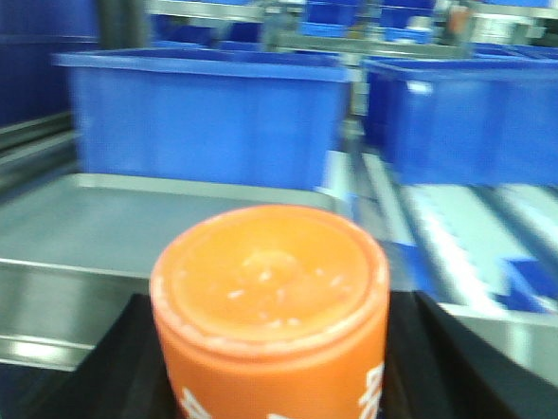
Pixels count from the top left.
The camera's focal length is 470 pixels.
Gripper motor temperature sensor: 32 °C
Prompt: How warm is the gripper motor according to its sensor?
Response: The gripper motor temperature reads 32 °C.

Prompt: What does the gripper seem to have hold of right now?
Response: A rounded orange object with white markings

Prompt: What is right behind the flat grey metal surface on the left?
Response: A blue bin is behind the flat grey metal surface.

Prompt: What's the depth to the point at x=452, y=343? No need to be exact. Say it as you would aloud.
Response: nine centimetres

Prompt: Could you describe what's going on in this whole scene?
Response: A rounded orange object with white markings is up close in front of the camera, with dark gripper parts on either side of it. Behind it is a flat grey metal surface with blue bins beyond, and more blue containers and metal rails fill the blurry background.

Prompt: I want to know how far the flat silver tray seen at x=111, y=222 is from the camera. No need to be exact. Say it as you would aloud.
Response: fifty centimetres

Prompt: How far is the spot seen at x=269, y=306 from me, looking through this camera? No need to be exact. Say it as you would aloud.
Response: eight centimetres

